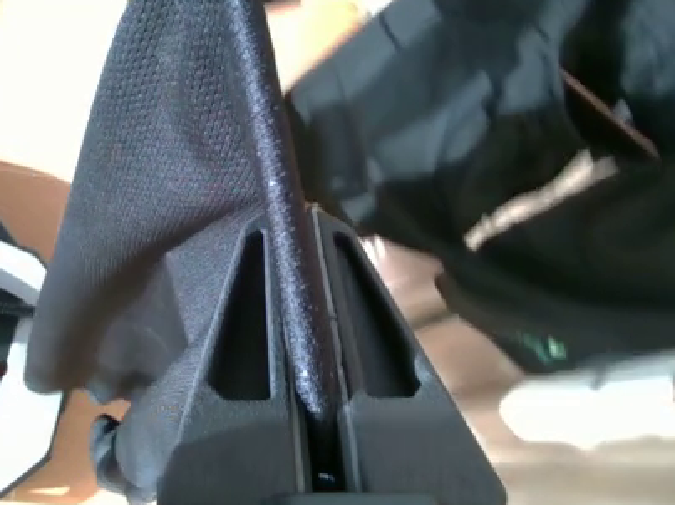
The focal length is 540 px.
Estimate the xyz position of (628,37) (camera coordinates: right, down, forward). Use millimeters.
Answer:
(266, -199, 541)

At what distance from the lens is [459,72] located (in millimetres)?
565

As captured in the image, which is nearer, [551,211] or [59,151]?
[551,211]

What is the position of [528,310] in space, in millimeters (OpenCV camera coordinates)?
(225, 69, 689)

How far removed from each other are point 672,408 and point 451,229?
0.340 meters

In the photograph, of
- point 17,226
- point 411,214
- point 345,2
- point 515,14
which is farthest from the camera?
point 345,2

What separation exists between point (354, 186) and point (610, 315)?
0.318 metres

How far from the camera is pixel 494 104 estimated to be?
21.16 inches

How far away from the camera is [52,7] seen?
1319 mm

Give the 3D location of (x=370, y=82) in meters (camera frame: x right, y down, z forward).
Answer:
(0.036, -0.199, 0.641)

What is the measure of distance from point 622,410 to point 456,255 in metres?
0.308

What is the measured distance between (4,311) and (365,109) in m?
0.690

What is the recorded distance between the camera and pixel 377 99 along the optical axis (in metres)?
0.637

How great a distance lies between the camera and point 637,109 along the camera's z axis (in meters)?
0.559

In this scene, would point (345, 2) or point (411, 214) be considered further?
point (345, 2)

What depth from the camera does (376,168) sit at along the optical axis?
65.5 centimetres

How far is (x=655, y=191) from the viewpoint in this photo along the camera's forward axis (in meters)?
0.537

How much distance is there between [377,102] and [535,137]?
0.187 m

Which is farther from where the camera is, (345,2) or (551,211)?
(345,2)

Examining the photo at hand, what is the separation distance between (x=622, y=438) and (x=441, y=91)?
21.53 inches

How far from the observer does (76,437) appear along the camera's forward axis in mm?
1040

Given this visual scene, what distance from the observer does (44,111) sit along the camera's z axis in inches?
48.35

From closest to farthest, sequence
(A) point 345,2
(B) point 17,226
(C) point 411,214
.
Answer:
(C) point 411,214 < (B) point 17,226 < (A) point 345,2
